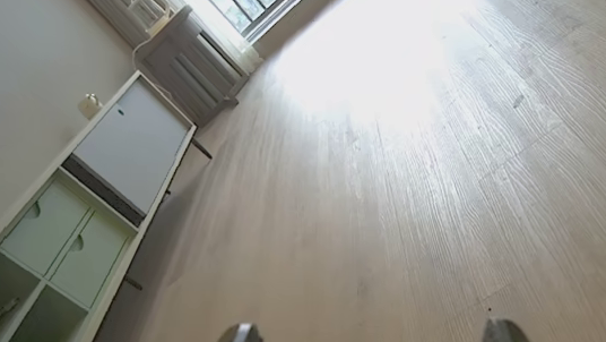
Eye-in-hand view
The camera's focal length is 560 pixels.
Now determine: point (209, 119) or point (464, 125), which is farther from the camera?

Point (209, 119)

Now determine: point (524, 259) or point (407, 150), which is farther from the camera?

Point (407, 150)

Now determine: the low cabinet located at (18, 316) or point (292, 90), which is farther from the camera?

Point (292, 90)

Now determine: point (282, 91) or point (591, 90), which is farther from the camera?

Point (282, 91)

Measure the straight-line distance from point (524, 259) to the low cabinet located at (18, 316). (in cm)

Approx. 125 centimeters

